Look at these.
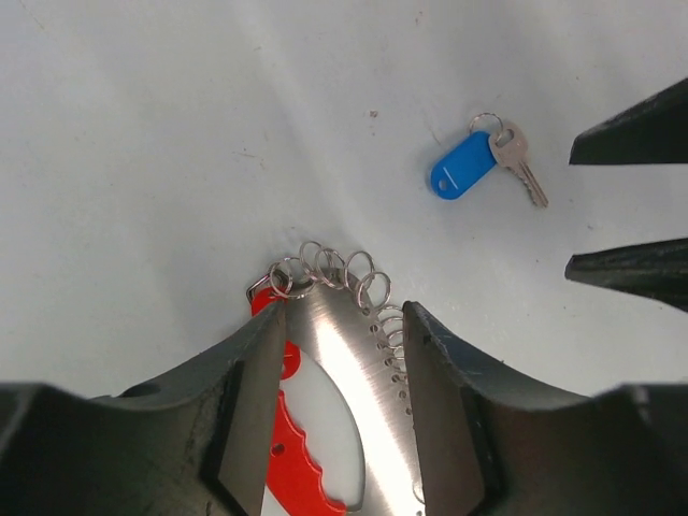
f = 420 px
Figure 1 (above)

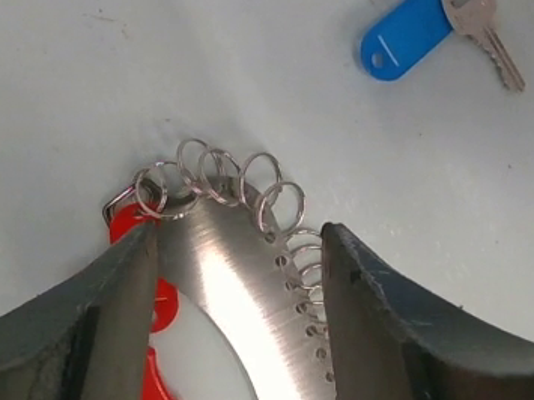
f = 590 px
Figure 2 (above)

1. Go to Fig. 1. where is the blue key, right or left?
Right.
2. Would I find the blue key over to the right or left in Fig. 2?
Right.
